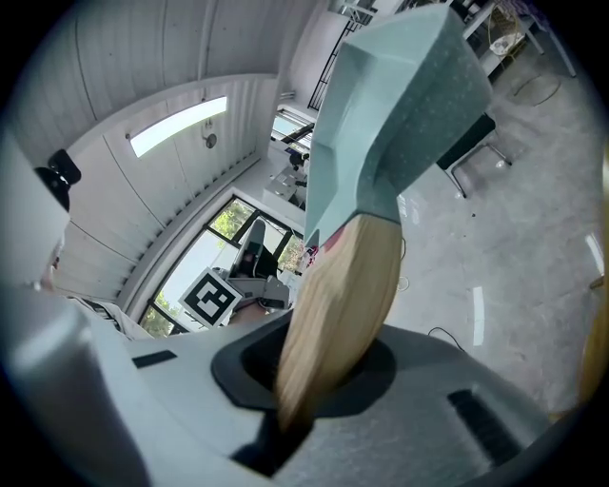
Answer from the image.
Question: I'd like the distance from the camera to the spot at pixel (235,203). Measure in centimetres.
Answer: 293.0 cm.

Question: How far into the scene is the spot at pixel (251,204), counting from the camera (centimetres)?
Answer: 296.2 cm.

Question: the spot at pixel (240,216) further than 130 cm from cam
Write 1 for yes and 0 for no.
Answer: 1

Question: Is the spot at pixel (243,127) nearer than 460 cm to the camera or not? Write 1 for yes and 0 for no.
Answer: 1

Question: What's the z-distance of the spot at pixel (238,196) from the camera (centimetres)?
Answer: 293.0 cm.

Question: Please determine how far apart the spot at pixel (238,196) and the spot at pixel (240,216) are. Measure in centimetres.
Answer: 47.7 cm.

